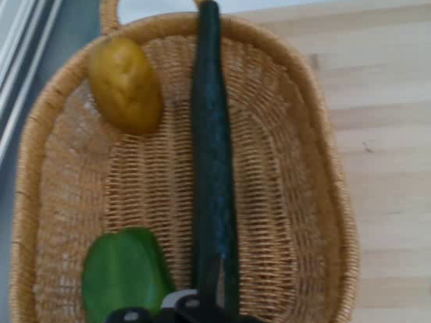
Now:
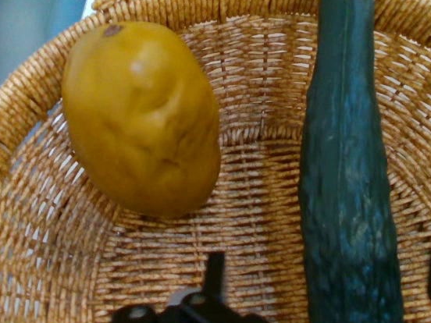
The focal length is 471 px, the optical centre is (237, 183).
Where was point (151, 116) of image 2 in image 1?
[123, 77]
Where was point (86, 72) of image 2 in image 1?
[96, 59]
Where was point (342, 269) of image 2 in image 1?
[202, 138]
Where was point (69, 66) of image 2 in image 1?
[90, 59]
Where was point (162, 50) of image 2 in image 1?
[128, 49]
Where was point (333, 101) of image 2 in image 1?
[200, 68]
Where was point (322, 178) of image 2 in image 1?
[196, 101]
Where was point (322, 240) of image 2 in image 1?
[195, 127]
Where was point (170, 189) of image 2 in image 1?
[135, 114]
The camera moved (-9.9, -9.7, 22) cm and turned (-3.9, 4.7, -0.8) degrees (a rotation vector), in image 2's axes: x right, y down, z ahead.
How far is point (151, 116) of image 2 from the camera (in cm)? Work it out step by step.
Same point in image 1: (123, 77)
Lens distortion: small
With the camera's turn undone = (123, 77) rotated by (3.9, -4.7, 0.8) degrees = (80, 38)
Shift in y = 38 - 116 = -78 px
Pixels from centre = 38 - 183 = -145 px
Depth = (focal length * move down - pixels from centre * move ahead) / shift = (471 * (-9.7) - (-145) * 22) / (-78) = (-4568.7 - (-3190)) / (-78) = -1378.7 / (-78) = 17.7 cm
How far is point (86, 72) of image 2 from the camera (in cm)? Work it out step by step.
Same point in image 1: (96, 59)
Lens distortion: small
With the camera's turn undone = (96, 59) rotated by (3.9, -4.7, 0.8) degrees = (51, 18)
Shift in y = 18 - 72 = -54 px
Pixels from centre = 18 - 183 = -165 px
Depth = (focal length * move down - pixels from centre * move ahead) / shift = (471 * (-9.7) - (-165) * 22) / (-54) = (-4568.7 - (-3630)) / (-54) = -938.7 / (-54) = 17.4 cm
